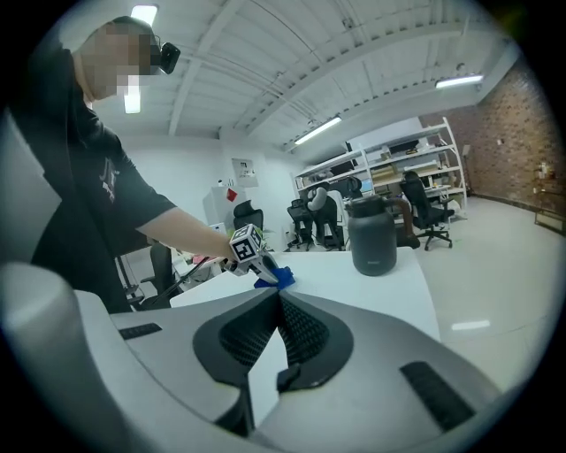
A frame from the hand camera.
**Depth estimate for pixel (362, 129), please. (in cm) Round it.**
271cm.

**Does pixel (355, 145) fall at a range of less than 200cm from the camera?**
No.

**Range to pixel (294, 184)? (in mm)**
3557mm.

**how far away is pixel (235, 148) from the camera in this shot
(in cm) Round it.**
226cm.

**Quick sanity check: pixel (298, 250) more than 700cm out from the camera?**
No.

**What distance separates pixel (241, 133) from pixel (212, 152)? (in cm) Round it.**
76cm.

